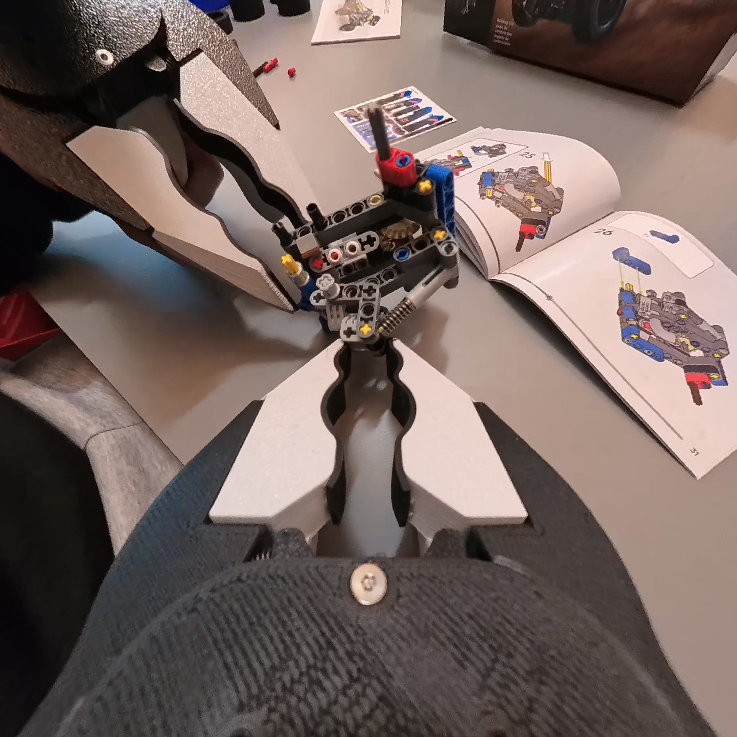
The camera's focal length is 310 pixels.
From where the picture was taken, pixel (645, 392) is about 14.5 centimeters away.
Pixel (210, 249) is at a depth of 13.4 centimeters.
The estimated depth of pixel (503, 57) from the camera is 31.4 centimeters.
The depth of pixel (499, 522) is 6.3 centimeters.
